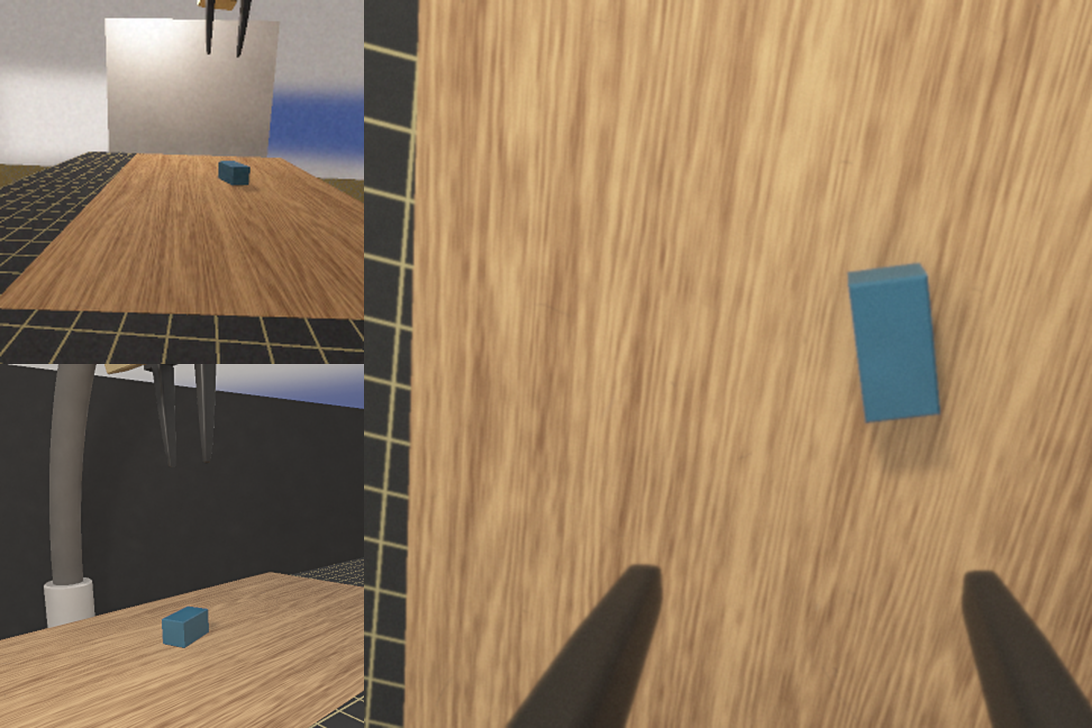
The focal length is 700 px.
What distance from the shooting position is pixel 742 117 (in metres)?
0.292

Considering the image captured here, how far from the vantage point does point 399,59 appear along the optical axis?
0.308 m

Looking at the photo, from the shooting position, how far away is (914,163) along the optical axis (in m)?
0.285

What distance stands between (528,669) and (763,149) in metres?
0.298

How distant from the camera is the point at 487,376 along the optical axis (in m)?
0.345

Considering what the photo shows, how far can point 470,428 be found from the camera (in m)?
0.354

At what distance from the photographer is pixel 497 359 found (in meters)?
0.341

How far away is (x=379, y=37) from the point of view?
307 mm

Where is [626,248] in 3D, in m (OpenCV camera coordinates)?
(-0.043, -0.051, 0.316)

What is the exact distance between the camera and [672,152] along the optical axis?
0.986 feet

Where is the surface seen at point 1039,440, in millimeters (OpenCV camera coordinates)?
(146, 36, 311)

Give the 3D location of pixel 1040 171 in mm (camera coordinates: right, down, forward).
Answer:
(131, -81, 278)

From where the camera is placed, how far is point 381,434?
1.189ft

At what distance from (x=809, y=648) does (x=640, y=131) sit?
0.873ft
